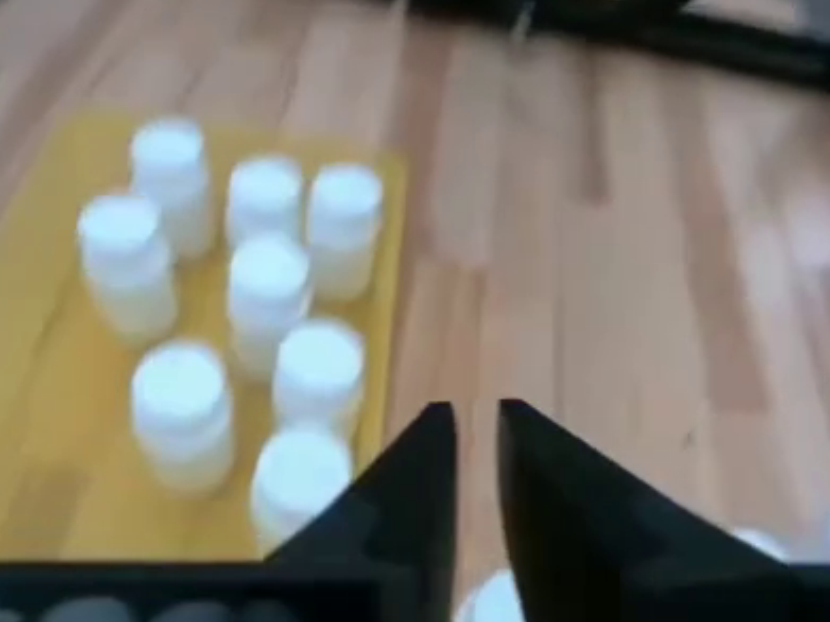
### After turning the image 90 degrees clockwise, is the cap at [319, 370] above or below the bottle at [126, 251]?
1. below 2. above
1

### To nest the cap at [319, 370] onto the bottle at [126, 251], which horizontal direction must the cap at [319, 370] move as the camera sees it: right or left?
1. left 2. right
1

